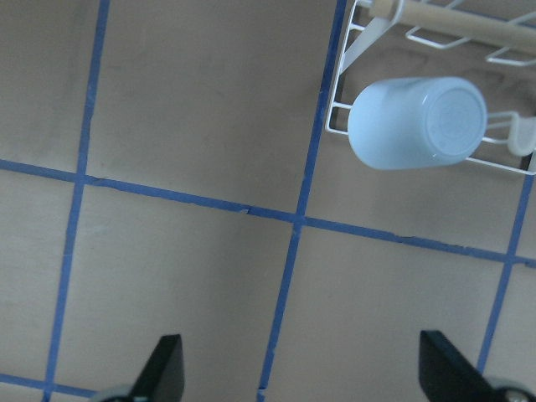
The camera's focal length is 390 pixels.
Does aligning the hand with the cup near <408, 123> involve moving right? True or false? True.
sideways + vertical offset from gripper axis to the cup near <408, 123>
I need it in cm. It's 8.0 cm to the right and 9.8 cm up.
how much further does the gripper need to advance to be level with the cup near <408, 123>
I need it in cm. Around 11.2 cm to go.
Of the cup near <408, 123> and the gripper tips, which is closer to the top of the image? The cup near <408, 123> is nearer the top of the image than the gripper tips.
